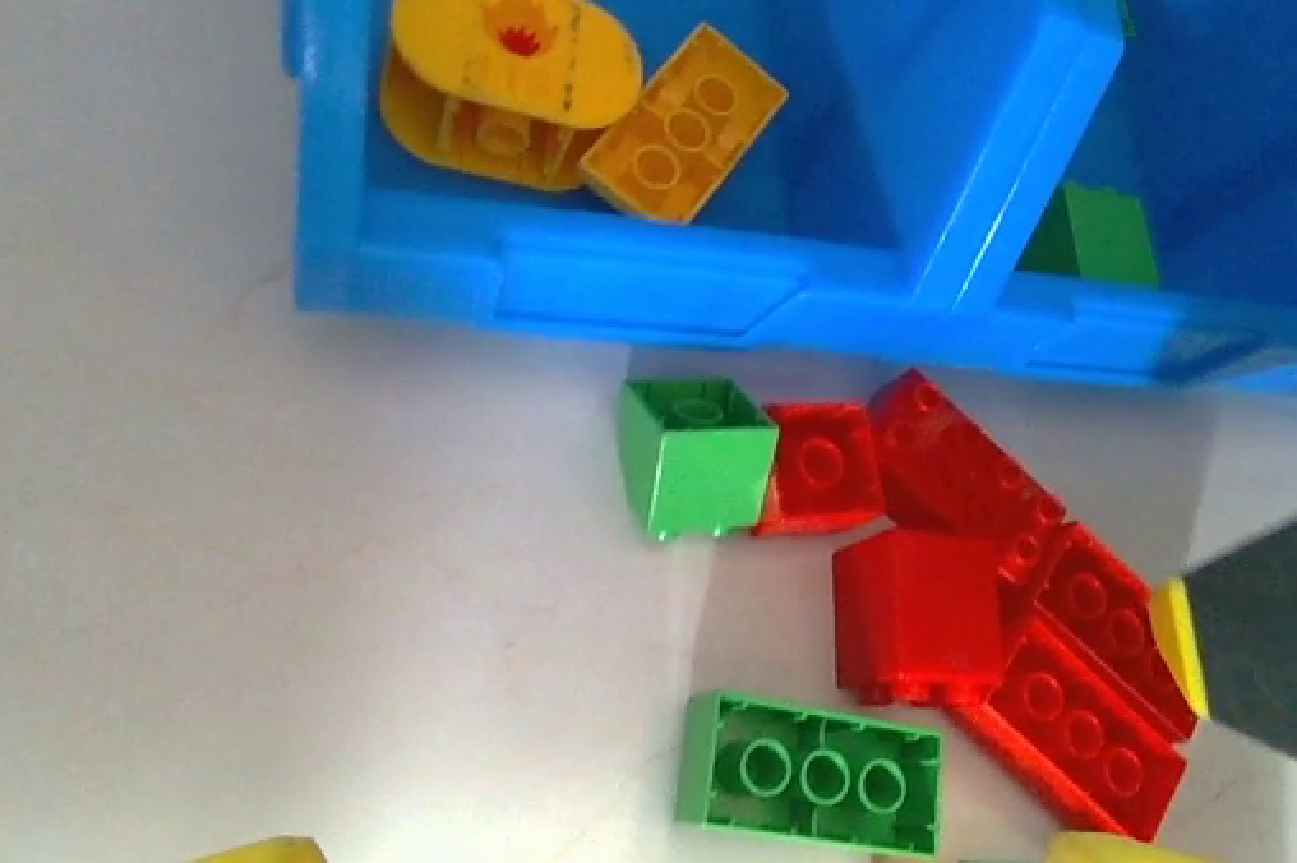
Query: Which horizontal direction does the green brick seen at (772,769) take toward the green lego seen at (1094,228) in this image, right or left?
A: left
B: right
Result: B
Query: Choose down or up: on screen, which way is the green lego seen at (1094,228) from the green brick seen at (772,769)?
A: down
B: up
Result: B
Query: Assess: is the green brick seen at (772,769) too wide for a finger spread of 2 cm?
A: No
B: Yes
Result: B
